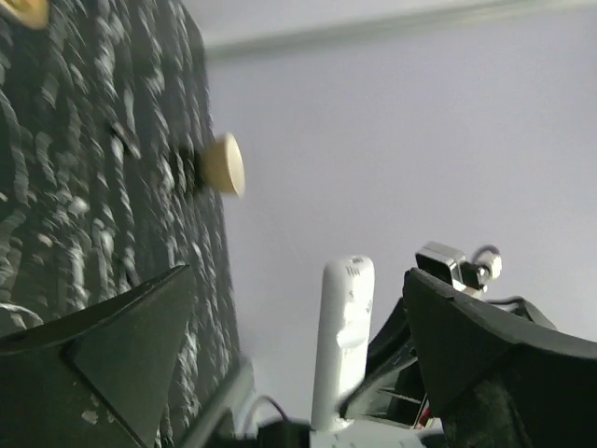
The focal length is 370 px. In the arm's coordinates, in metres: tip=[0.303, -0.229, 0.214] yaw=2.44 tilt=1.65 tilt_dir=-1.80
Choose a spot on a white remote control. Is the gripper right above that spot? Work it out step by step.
White remote control: pixel (349, 277)
Spot straight below the gripper: left of the picture
Gap right in the picture ≈ 0.062 m
Gap up in the picture ≈ 0.096 m
Picture right, in the arm's axes = (cos(yaw), sin(yaw)) = (cos(2.44), sin(2.44)) = (-0.764, 0.645)
Picture up, in the arm's axes = (-sin(yaw), cos(yaw)) = (-0.645, -0.764)
Move = gap right * picture right + gap up * picture up = 0.062 * (-0.764, 0.645) + 0.096 * (-0.645, -0.764) = (-0.109, -0.033) m
Goal = tip + move = (0.303, -0.229) + (-0.109, -0.033) = (0.194, -0.262) m
Distance to move = sqrt((-0.109)^2 + (-0.033)^2) = 0.114 m
Lined up (within 0.02 m)? 0.114 >= 0.02, so no
